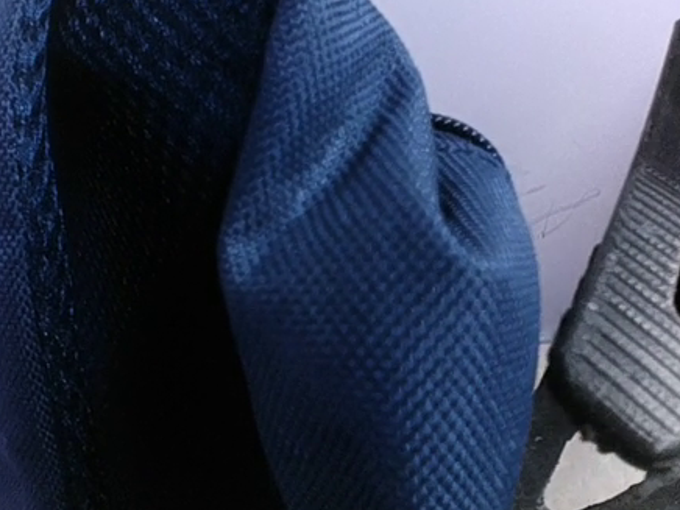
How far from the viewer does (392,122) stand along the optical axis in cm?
5.7

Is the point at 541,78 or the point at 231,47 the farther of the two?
the point at 541,78

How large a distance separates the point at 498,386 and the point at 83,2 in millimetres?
66

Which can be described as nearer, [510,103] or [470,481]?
[470,481]

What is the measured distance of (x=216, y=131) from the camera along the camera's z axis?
0.064 m

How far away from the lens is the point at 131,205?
2.62 inches

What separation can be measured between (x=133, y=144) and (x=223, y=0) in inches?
0.81

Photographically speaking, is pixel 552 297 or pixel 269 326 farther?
pixel 552 297

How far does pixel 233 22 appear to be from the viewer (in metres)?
0.061

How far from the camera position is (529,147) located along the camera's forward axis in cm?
55.2

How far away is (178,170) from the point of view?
0.215 feet

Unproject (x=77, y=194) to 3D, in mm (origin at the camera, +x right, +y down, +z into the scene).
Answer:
(-34, -7, 65)

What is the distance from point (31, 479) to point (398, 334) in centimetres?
5.7

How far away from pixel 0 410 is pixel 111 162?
3.8 cm

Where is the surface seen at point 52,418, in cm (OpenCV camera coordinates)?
(-3.8, 2.2, 6.4)

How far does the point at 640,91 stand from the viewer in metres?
0.488

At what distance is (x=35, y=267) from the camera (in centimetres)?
6.1

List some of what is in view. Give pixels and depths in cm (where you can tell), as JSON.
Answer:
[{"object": "student bag", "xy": [342, 325], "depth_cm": 5.3}, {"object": "darker mesh panel", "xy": [139, 200]}]
